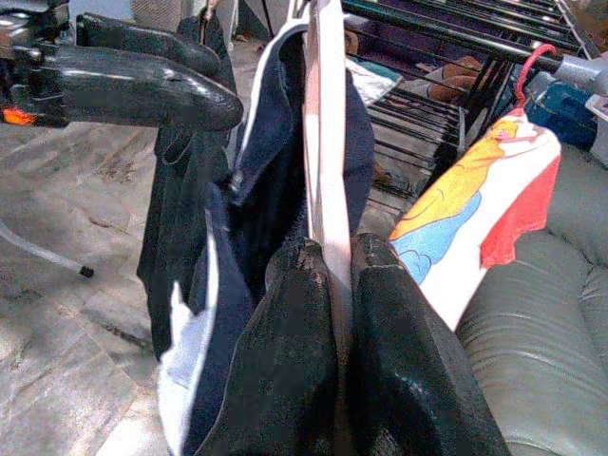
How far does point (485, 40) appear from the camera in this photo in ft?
1.346

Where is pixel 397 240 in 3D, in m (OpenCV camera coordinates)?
(0.095, 0.018, 0.389)

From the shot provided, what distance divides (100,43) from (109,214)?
43.03 inches

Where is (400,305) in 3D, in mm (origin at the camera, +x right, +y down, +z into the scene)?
(16, 14, 65)

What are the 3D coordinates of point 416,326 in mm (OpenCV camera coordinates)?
(18, 17, 62)

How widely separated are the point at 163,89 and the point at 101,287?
0.952m

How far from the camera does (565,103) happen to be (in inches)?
36.89

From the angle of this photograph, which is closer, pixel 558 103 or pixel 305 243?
pixel 305 243

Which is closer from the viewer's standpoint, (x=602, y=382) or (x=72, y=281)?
(x=602, y=382)

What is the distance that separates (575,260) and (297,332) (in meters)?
0.926

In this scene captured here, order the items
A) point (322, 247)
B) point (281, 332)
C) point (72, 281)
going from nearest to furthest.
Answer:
point (281, 332), point (322, 247), point (72, 281)

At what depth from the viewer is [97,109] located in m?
0.138

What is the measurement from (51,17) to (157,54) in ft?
0.150

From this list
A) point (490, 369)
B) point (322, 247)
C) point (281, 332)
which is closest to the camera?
point (281, 332)

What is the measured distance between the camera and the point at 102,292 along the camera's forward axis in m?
0.939

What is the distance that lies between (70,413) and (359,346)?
0.886 meters

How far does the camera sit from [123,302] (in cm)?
93.8

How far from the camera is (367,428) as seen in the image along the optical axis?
63 millimetres

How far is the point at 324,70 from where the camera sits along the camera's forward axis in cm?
9.4

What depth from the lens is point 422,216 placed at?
15.48 inches

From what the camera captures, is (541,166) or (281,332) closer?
(281,332)

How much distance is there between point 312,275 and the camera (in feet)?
0.241
